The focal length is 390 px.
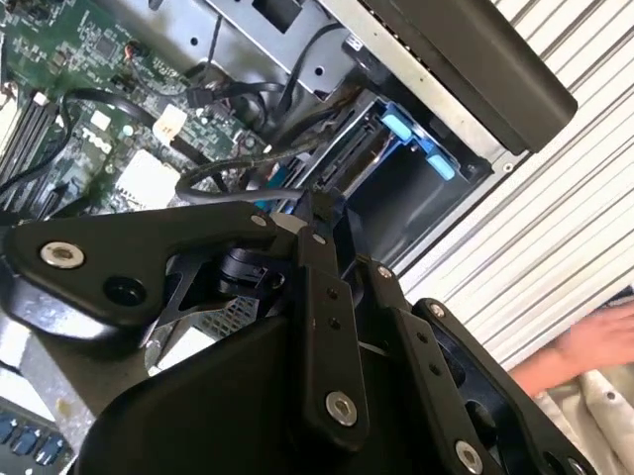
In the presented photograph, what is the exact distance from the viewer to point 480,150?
18.6 centimetres

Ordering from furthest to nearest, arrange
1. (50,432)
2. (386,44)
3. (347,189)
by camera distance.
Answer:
1. (50,432)
2. (347,189)
3. (386,44)

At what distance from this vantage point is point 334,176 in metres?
0.212

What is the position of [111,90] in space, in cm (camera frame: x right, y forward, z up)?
(-16.6, 31.5, 11.9)

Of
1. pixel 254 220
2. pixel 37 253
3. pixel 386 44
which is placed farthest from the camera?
pixel 386 44

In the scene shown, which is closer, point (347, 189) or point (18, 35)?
point (347, 189)

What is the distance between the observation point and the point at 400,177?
0.285 m

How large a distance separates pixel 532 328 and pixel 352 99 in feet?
1.159

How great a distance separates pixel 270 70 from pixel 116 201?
0.182 meters

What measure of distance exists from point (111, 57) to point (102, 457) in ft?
1.096

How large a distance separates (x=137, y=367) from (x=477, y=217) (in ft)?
1.215

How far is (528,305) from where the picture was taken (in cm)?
42.6

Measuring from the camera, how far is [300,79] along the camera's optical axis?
23.8cm

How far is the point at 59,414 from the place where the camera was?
6.2 cm

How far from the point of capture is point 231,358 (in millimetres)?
72

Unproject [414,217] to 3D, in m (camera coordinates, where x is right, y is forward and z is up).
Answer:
(0.061, 0.242, 0.012)

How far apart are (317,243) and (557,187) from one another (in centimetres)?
34.6

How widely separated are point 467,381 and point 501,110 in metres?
0.130

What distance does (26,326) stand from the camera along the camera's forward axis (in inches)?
2.48

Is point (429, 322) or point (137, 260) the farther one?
point (429, 322)

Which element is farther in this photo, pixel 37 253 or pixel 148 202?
pixel 148 202

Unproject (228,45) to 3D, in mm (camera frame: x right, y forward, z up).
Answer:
(-70, 312, 153)

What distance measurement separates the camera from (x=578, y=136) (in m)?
0.347
